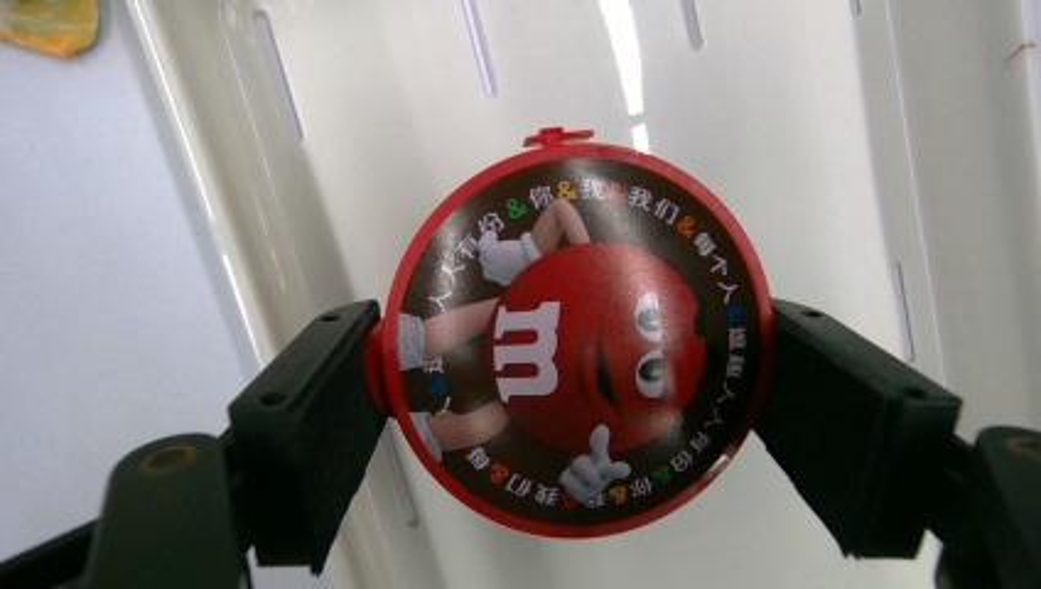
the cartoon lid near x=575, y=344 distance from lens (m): 0.074
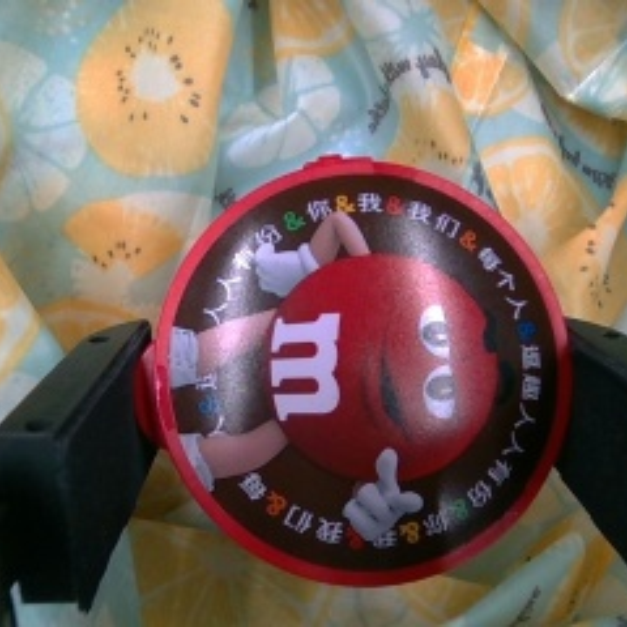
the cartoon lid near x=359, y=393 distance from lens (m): 0.084
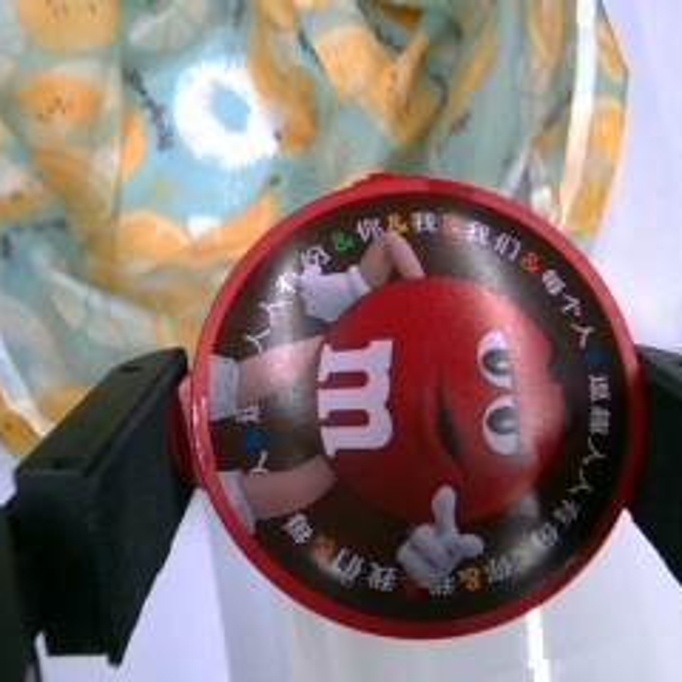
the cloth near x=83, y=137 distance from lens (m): 0.222
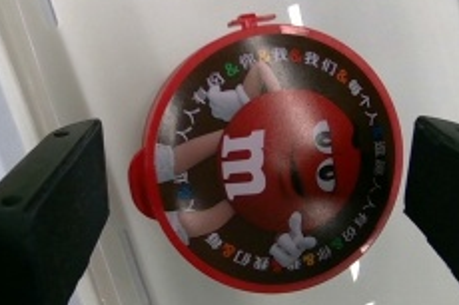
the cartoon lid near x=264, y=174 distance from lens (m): 0.100
